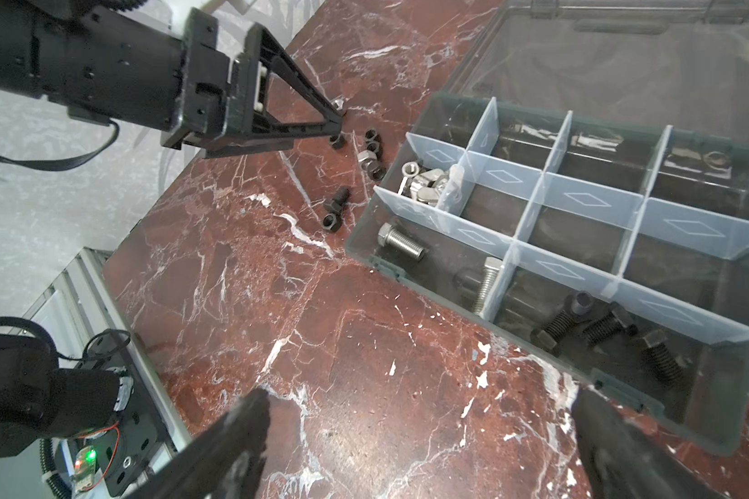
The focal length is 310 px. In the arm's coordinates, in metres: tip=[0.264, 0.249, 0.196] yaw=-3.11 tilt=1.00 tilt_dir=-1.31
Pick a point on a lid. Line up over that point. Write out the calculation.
Lid: pixel (653, 58)
Where the gripper would land: (490, 403)
Gap right in the picture ≈ 0.209 m
Gap up in the picture ≈ 0.304 m
Picture right, in the arm's axes = (cos(yaw), sin(yaw)) = (cos(-3.11), sin(-3.11)) = (-1.000, -0.032)
Picture up, in the arm's axes = (-sin(yaw), cos(yaw)) = (0.032, -1.000)
Move = gap right × picture right + gap up × picture up = 0.209 × (-1.000, -0.032) + 0.304 × (0.032, -1.000) = (-0.199, -0.311) m
Target = tip + move = (0.264, 0.249) + (-0.199, -0.311) = (0.065, -0.062) m
Length of the move = √((-0.199)² + (-0.311)²) = 0.369 m
Lined up before the move (within 0.02 m)? 0.369 ≥ 0.02, so no
